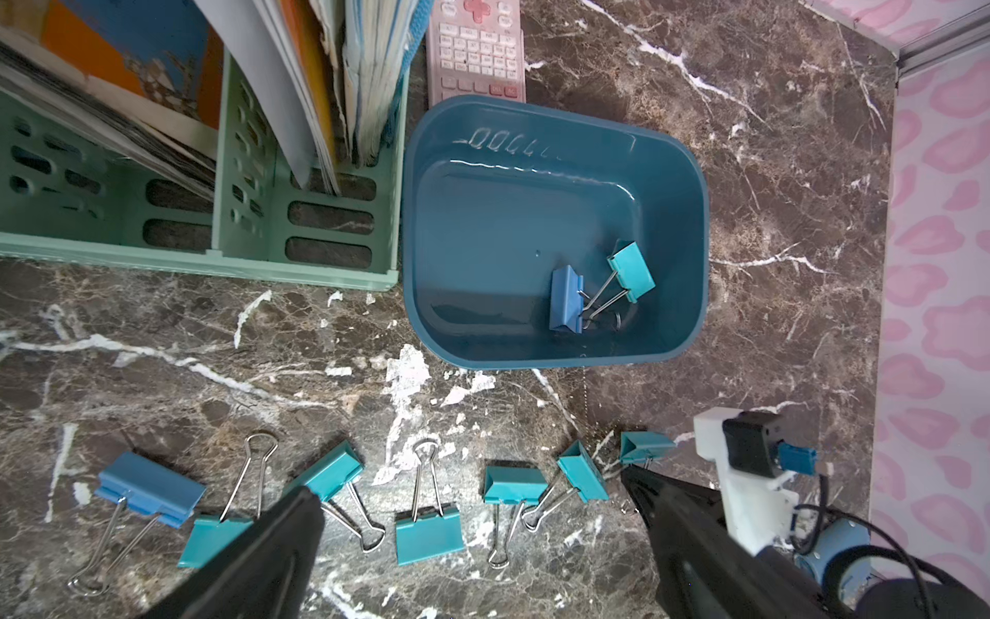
Rotate this picture by 180°. Which side is the teal clip at (428, 536) on relative to the blue clip at (641, 445), left or right?
Answer: right
If the arm must approach the teal clip at (428, 536) from the side without crossing over the blue clip at (641, 445) in the image, should it come from the left or right?
Answer: left
